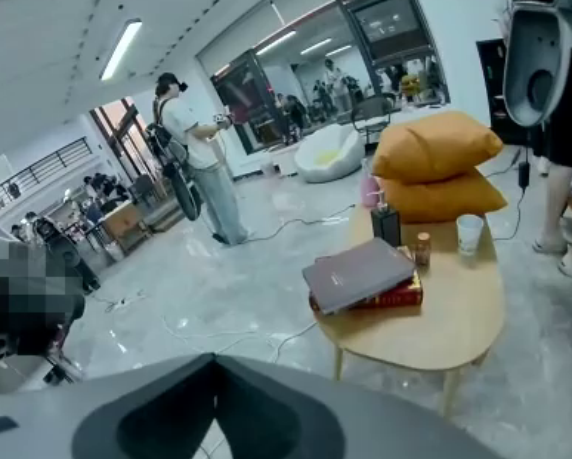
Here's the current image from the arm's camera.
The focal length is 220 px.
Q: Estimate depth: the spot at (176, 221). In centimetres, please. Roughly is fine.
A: 359 centimetres.
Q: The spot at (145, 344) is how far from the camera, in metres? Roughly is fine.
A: 1.23 metres.
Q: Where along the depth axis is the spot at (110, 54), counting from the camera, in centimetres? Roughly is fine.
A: 181 centimetres.
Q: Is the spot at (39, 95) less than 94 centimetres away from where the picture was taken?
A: No.
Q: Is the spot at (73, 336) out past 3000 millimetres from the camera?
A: No.
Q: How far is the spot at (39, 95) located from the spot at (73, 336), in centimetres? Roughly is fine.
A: 331 centimetres.
